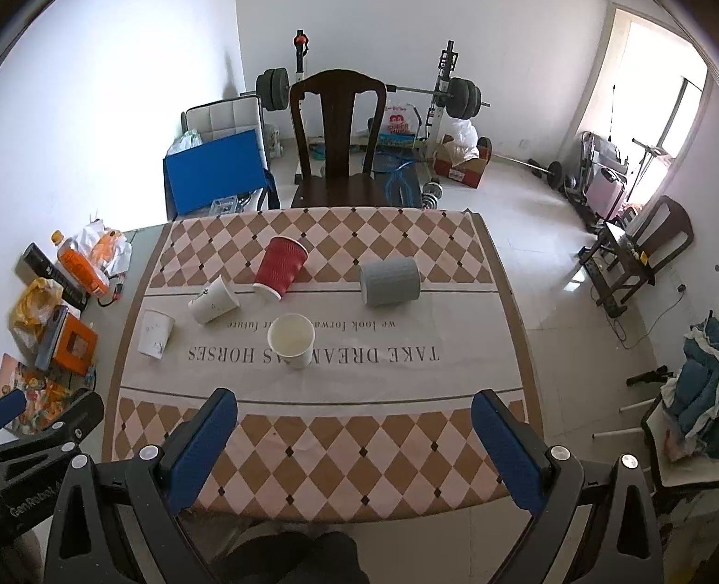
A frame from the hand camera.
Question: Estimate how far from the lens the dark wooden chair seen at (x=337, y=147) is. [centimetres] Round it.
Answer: Approximately 123 cm.

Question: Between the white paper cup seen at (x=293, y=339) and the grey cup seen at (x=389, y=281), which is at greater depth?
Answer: the grey cup

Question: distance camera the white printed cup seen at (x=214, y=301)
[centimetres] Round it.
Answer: Roughly 49 cm.

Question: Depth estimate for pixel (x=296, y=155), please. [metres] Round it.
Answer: 2.19 m from the camera.

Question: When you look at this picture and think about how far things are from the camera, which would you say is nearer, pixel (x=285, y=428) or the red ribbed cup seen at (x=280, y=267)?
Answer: Pixel (x=285, y=428) is closer.

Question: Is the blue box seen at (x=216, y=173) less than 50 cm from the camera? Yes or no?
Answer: No.

